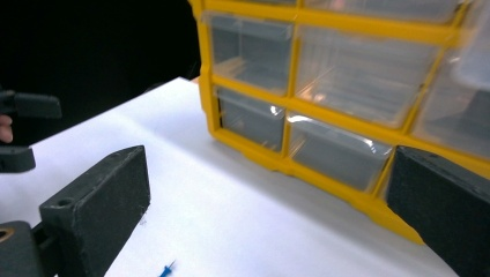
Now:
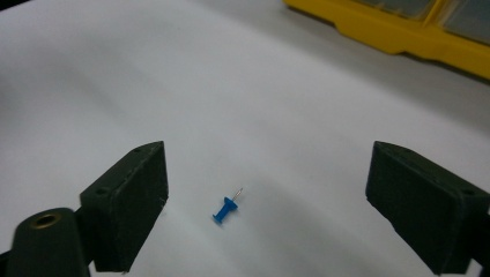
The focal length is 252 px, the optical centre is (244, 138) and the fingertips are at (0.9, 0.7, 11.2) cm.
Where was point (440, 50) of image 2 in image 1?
[291, 171]
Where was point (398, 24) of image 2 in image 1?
[270, 156]
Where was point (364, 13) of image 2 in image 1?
[254, 149]
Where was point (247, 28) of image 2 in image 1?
[190, 155]
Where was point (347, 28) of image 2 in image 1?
[247, 155]
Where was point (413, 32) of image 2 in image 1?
[277, 161]
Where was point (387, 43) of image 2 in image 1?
[268, 165]
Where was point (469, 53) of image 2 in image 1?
[304, 174]
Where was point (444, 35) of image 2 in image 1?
[293, 163]
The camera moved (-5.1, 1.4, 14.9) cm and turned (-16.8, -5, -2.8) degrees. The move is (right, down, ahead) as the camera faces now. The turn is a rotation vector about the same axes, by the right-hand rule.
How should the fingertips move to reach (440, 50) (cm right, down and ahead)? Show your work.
In image 1: (291, 171)
Lens distortion: small
With the camera's turn undone = (291, 171) rotated by (16.8, 5, 2.8) degrees = (315, 99)
Parallax in x = 315 - 440 = -125 px
Pixels from centre = 315 - 244 = 71 px
Depth = (focal length * move right - pixels from centre * move ahead) / parallax = (252 * (-5.1) - 71 * 14.9) / (-125) = (-1285.2 - 1057.9) / (-125) = -2343.1 / (-125) = 18.7 cm
Right of the camera: about 14.7 cm
Down from the camera: about -6.7 cm
From the fingertips = (right, down, depth) - fingertips = (14.7, -6.7, 18.7) - (0.9, 0.7, 11.2) = (13.8, -7.4, 7.5) cm
Would the fingertips close on that exact spot? no
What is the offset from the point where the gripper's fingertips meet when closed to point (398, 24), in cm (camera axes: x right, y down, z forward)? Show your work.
In image 1: (270, 156)
Lens distortion: small
With the camera's turn undone = (270, 156) rotated by (16.8, 5, 2.8) degrees = (294, 83)
Parallax in x = 294 - 398 = -104 px
Pixels from centre = 294 - 244 = 50 px
Depth = (focal length * move right - pixels from centre * move ahead) / parallax = (252 * (-5.1) - 50 * 14.9) / (-104) = (-1285.2 - 745) / (-104) = -2030.2 / (-104) = 19.5 cm
Right of the camera = (x - centre x) * depth / focal length = (398 - 244) * 19.5 / 252 = 11.9 cm
Down from the camera = (y - centre y) * depth / focal length = (24 - 138) * 19.5 / 252 = -8.8 cm
From the fingertips = (right, down, depth) - fingertips = (11.9, -8.8, 19.5) - (0.9, 0.7, 11.2) = (11.0, -9.5, 8.3) cm
Would the fingertips close on that exact spot? no
